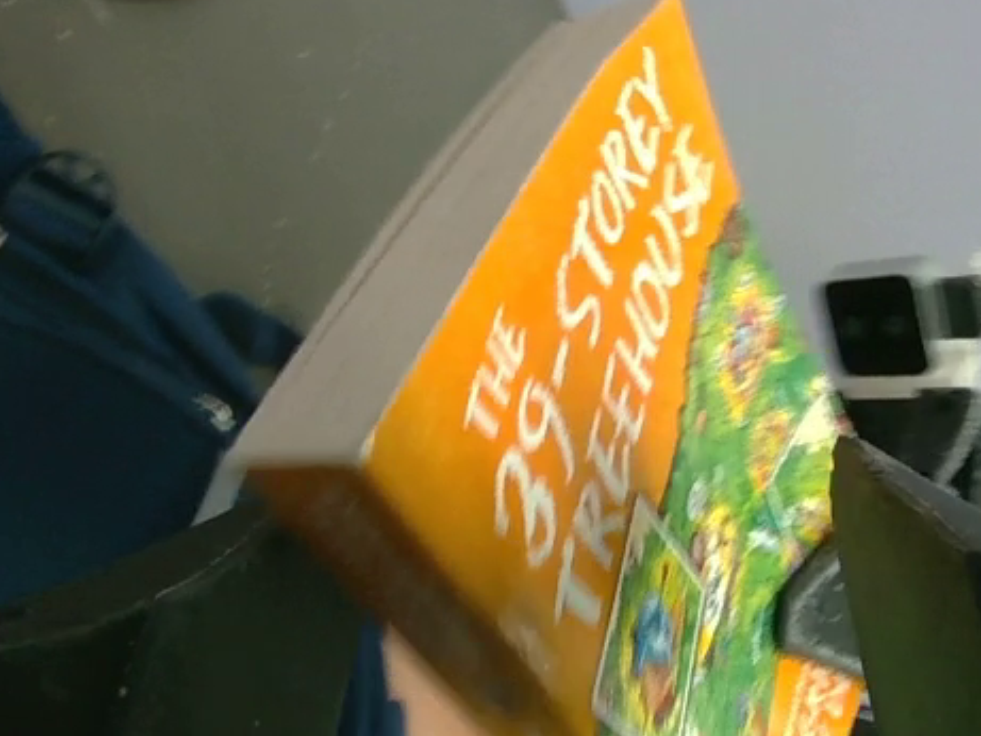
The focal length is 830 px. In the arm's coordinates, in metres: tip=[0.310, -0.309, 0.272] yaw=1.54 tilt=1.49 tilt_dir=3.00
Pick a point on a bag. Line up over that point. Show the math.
Bag: pixel (79, 394)
Spot straight below the gripper: (603, 461)
Gap right in the image ≈ -0.033 m
Gap up in the image ≈ 0.057 m
Image right, in the arm's axes = (cos(yaw), sin(yaw)) = (cos(1.54), sin(1.54)) = (0.031, 1.000)
Image up, in the arm's axes = (-sin(yaw), cos(yaw)) = (-1.000, 0.031)
Move = gap right × image right + gap up × image up = -0.033 × (0.031, 1.000) + 0.057 × (-1.000, 0.031) = (-0.058, -0.031) m
New position = tip + move = (0.310, -0.309) + (-0.058, -0.031) = (0.252, -0.340) m
Distance to move = √((-0.058)² + (-0.031)²) = 0.066 m
Lined up already (within 0.02 m)? 0.066 ≥ 0.02, so no
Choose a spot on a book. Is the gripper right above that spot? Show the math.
Book: pixel (547, 432)
Spot straight below the gripper: (603, 461)
Gap right in the image ≈ -0.025 m
Gap up in the image ≈ -0.007 m (as if seen from straight overhead; perspective puts the point's pixel above the landing spot)
Image right, in the arm's axes = (cos(yaw), sin(yaw)) = (cos(1.54), sin(1.54)) = (0.031, 1.000)
Image up, in the arm's axes = (-sin(yaw), cos(yaw)) = (-1.000, 0.031)
Move = gap right × image right + gap up × image up = -0.025 × (0.031, 1.000) + (-0.007) × (-1.000, 0.031) = (0.006, -0.025) m
New position = tip + move = (0.310, -0.309) + (0.006, -0.025) = (0.316, -0.334) m
Distance to move = √(0.006² + (-0.025)²) = 0.026 m
Lined up (within 0.02 m)? 0.026 ≥ 0.02, so no
